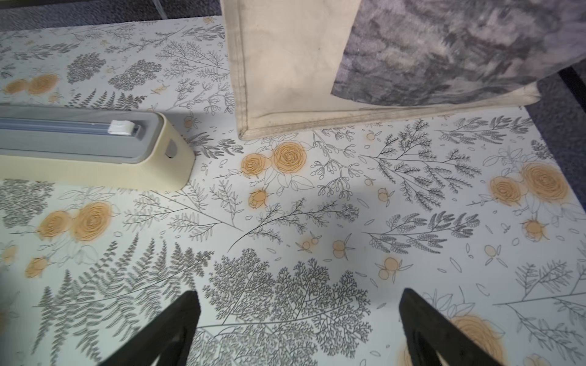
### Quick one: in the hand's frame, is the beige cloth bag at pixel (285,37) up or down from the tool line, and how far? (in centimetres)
11.3 up

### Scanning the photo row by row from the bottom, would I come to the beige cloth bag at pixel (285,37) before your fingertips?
no

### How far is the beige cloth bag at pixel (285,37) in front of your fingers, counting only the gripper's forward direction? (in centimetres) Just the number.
13.3

